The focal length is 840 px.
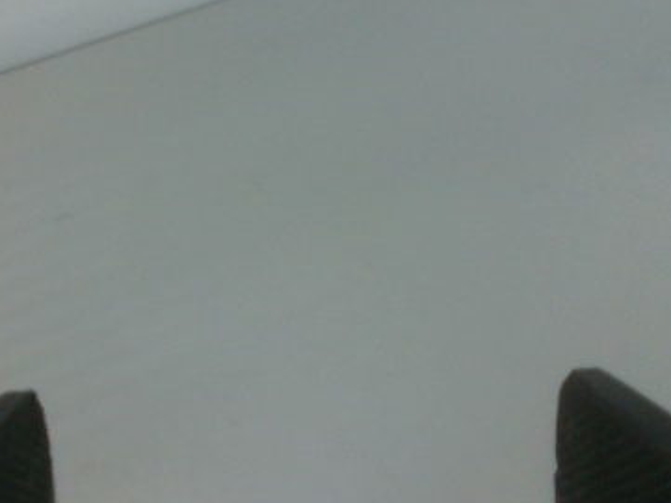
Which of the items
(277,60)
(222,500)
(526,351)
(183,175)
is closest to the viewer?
(222,500)

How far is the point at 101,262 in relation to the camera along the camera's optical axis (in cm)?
46.0

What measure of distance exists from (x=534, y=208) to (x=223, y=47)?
0.711ft

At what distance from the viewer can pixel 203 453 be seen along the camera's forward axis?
1.355 ft

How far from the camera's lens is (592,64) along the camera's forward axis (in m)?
0.526

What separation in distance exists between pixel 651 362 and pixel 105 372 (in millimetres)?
279

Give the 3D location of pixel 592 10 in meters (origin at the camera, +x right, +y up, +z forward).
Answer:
(0.164, 0.155, 0.547)

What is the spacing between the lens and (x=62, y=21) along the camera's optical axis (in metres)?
0.480

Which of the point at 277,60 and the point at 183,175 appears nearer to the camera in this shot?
the point at 183,175

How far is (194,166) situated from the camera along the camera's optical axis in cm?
48.8

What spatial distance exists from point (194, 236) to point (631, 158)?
255 mm

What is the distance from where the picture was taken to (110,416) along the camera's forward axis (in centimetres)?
42.1

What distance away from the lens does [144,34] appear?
0.530 m

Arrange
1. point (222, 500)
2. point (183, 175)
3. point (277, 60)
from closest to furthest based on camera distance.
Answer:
point (222, 500) < point (183, 175) < point (277, 60)

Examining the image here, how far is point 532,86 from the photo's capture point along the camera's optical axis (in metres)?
0.518

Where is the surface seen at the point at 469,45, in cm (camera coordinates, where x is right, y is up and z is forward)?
(8.4, 13.0, 53.2)

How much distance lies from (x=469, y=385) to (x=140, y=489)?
170 mm

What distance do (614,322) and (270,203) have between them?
0.640ft

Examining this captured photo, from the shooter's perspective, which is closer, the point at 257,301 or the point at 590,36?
the point at 257,301

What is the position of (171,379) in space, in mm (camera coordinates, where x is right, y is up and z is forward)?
(-84, -66, 430)

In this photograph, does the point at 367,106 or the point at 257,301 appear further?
the point at 367,106

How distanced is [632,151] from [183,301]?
0.272 m

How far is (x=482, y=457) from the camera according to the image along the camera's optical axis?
414 millimetres
